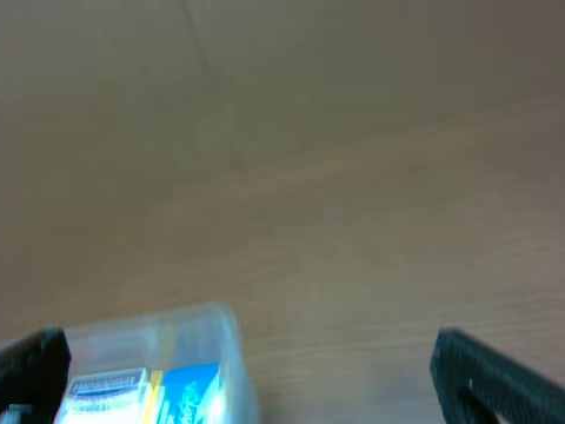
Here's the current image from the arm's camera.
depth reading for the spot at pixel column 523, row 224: 0.44 m
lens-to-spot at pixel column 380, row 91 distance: 0.63 m
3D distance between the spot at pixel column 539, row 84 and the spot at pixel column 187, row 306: 0.63 m
